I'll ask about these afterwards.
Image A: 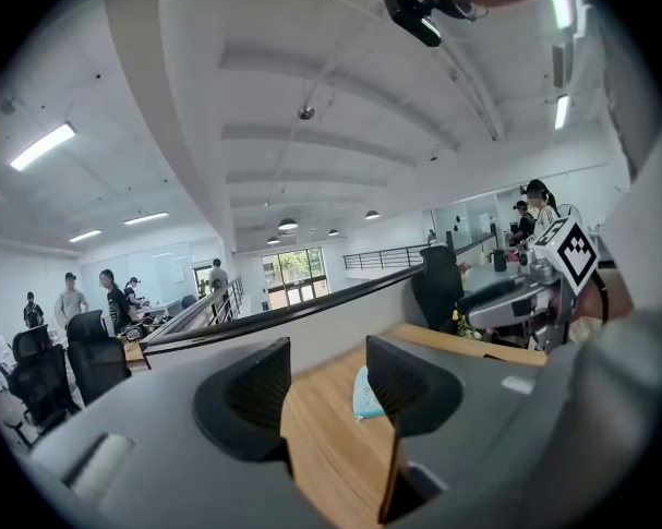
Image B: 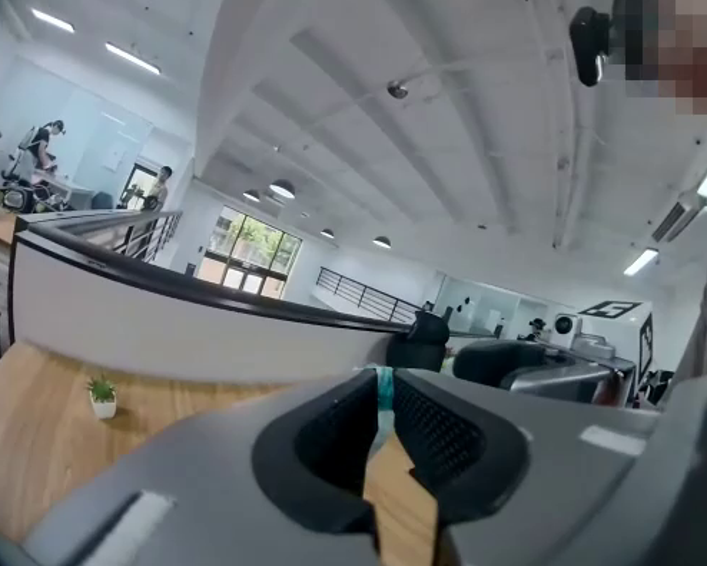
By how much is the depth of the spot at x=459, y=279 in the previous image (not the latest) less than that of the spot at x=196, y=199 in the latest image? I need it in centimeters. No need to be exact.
500

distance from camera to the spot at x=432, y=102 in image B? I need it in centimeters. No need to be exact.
228

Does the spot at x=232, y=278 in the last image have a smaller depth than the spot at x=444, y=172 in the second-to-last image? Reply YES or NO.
NO

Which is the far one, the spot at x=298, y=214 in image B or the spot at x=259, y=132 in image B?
spot at x=298, y=214 in image B

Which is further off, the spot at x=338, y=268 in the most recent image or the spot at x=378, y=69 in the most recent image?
spot at x=338, y=268 in the most recent image

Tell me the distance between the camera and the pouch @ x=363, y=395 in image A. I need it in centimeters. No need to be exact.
44

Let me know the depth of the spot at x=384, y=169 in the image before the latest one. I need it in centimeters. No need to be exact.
503

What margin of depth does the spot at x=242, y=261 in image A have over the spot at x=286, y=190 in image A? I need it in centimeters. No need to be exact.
221

